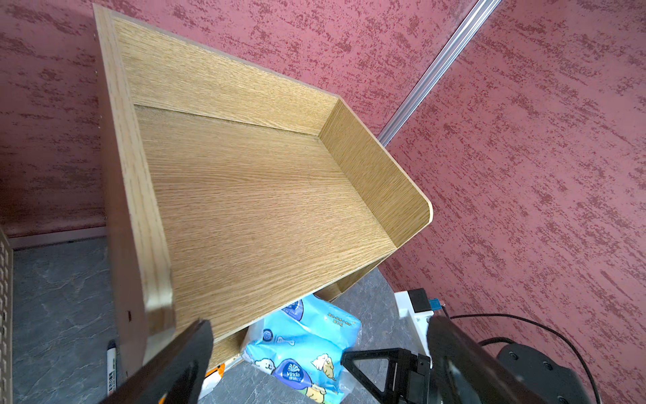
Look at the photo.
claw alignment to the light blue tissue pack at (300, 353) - 0.02 metres left, then 0.20 metres down.
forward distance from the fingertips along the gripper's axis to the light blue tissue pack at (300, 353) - 0.11 metres.
